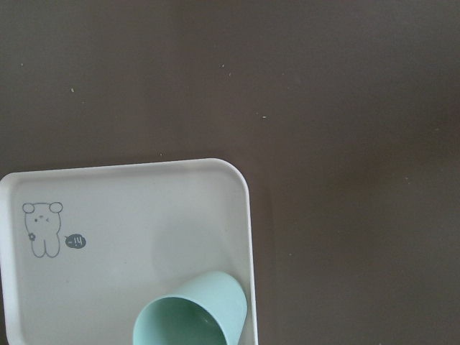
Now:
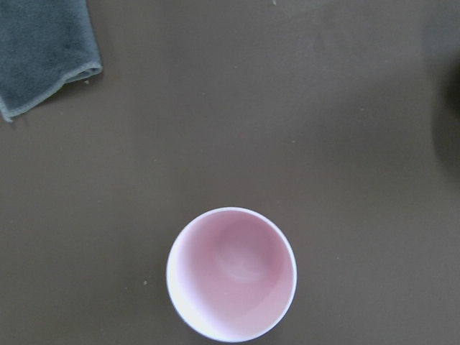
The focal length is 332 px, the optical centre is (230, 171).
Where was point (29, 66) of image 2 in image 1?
out of view
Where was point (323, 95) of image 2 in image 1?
out of view
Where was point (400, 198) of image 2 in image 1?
out of view
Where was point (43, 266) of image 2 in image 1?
[323, 118]
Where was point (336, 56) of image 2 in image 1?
out of view
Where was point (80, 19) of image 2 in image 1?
out of view
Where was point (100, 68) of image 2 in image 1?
out of view
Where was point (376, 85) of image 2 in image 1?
out of view
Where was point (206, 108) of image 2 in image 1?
out of view
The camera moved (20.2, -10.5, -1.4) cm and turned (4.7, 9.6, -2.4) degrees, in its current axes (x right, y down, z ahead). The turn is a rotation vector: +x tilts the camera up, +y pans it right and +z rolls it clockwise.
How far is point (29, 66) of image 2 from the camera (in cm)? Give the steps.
In image 1: out of view, so can't triangulate
Estimated depth ≈ 30.3 cm
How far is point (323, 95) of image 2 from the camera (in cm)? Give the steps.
In image 1: out of view, so can't triangulate
Estimated depth ≈ 27.2 cm
